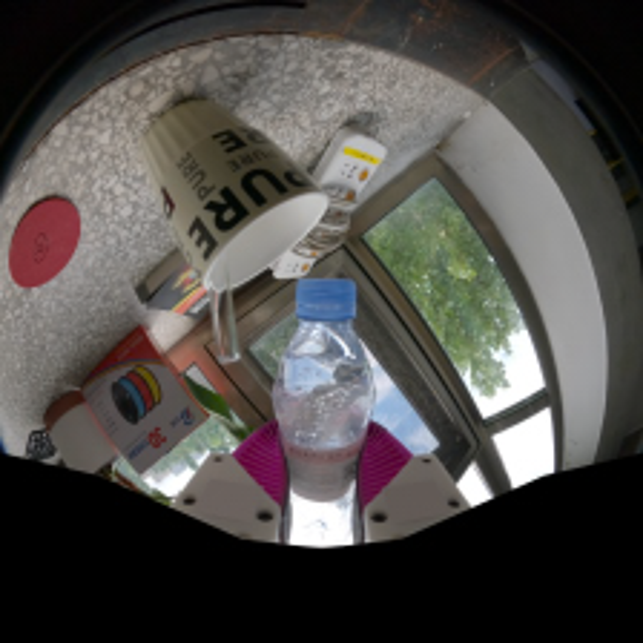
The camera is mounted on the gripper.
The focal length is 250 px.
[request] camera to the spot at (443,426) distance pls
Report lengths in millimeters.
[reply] 897 mm
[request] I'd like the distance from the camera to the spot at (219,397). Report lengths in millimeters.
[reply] 388 mm
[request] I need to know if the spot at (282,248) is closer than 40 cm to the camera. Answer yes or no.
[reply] yes
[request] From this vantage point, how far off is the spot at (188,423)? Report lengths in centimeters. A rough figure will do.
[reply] 36 cm
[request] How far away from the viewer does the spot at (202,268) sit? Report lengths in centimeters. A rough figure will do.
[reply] 11 cm
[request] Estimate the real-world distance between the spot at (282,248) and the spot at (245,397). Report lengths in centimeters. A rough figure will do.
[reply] 55 cm
